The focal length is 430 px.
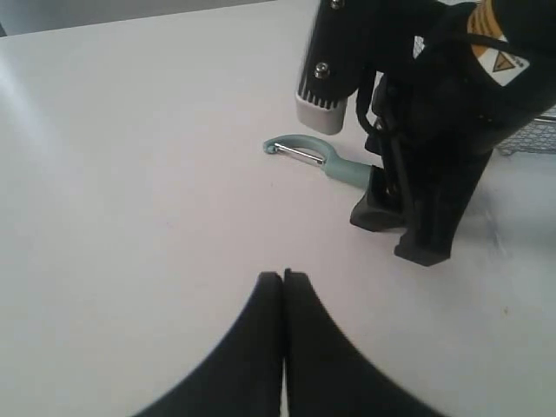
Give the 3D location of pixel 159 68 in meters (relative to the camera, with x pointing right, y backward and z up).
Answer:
(-0.147, -0.540, 0.152)

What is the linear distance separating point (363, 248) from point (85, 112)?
34.3cm

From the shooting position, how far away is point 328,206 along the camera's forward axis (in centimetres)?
32.5

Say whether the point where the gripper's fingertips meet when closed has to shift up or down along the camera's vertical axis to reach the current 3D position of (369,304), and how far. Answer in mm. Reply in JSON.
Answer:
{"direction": "down", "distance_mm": 38}

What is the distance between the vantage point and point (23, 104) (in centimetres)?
49.2

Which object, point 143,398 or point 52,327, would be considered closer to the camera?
point 143,398

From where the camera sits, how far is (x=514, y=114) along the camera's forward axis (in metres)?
0.165

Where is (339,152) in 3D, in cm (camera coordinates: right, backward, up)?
(5.5, -37.5, 3.2)

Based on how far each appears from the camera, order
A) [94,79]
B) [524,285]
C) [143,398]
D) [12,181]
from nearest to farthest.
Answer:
[143,398] → [524,285] → [12,181] → [94,79]

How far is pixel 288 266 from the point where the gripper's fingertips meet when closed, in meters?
0.166

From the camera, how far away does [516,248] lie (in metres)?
0.282

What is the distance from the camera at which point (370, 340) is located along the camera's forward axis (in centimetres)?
24.1

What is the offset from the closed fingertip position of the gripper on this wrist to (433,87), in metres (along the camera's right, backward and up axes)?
(0.064, -0.060, 0.074)

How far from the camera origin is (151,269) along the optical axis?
292 millimetres

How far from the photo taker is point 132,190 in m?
0.358

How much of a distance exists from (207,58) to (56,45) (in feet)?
0.817

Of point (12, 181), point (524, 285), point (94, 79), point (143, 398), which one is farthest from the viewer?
point (94, 79)

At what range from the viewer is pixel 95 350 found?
24.9 cm

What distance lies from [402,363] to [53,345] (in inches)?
7.86

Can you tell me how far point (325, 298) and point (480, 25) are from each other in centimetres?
17.1

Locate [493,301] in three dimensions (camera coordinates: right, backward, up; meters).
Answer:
(0.127, -0.254, -0.066)

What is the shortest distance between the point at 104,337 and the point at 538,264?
0.269 metres

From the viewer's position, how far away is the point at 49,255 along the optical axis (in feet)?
1.015

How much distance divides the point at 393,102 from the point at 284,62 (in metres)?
0.337

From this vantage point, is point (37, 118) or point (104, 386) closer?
point (104, 386)

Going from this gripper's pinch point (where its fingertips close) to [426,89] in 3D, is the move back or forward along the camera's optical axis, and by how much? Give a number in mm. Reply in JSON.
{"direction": "forward", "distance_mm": 65}

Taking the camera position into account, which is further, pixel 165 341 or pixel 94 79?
pixel 94 79
